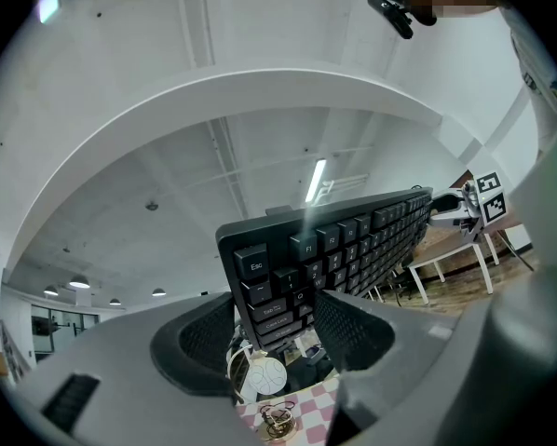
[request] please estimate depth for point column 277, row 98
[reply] 70.2 cm.
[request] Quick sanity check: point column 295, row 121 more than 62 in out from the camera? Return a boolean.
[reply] True
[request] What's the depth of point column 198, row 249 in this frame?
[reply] 462.3 cm.
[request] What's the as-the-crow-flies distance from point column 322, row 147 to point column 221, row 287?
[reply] 793.0 cm.
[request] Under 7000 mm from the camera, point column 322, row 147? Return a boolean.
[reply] True
